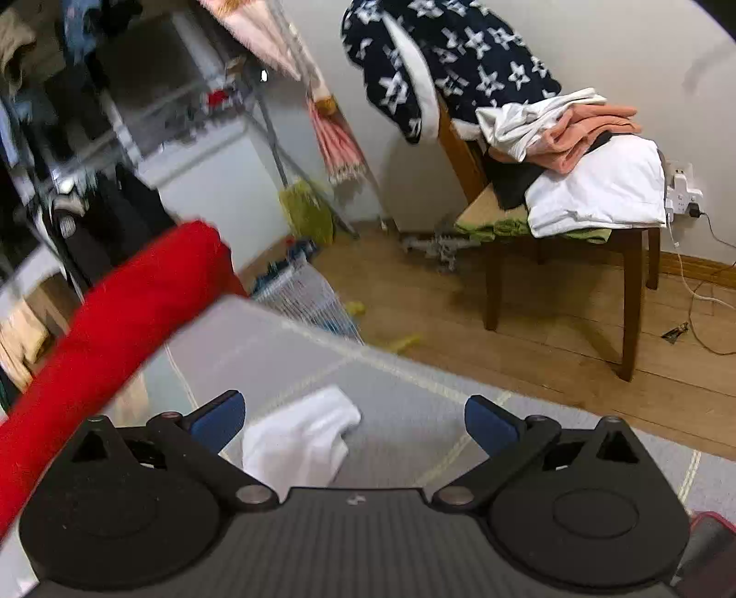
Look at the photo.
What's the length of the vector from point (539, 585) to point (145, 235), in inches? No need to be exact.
Straight line: 71 in.
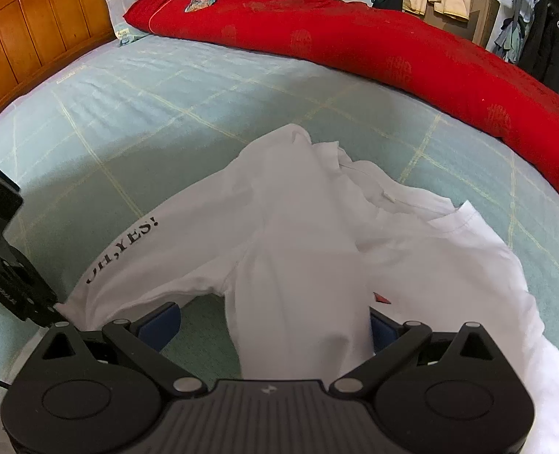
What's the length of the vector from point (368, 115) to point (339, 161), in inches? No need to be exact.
Straight line: 5 in.
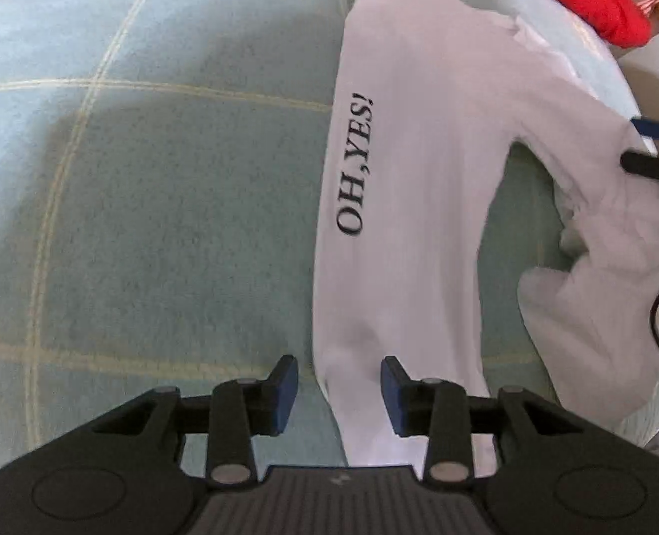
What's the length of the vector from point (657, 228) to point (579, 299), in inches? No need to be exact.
Straight line: 3 in.
